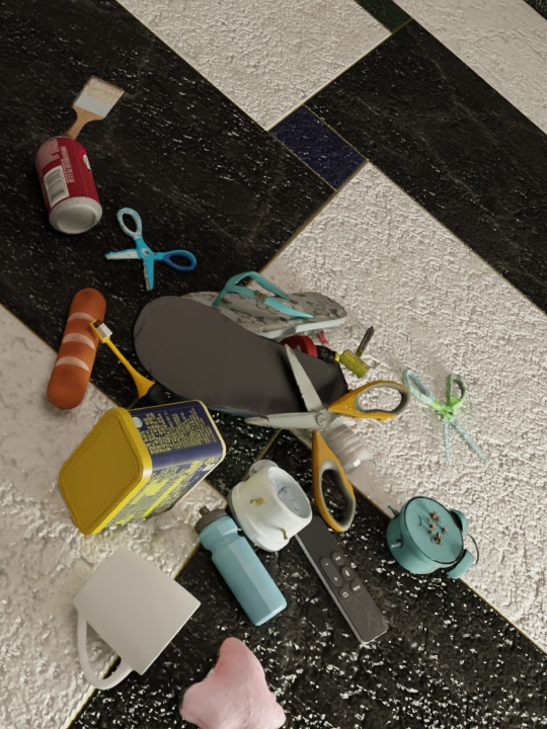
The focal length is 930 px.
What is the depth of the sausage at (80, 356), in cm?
99.6
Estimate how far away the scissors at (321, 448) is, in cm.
106.7
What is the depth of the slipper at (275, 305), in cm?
118.1
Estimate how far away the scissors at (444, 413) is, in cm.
128.7
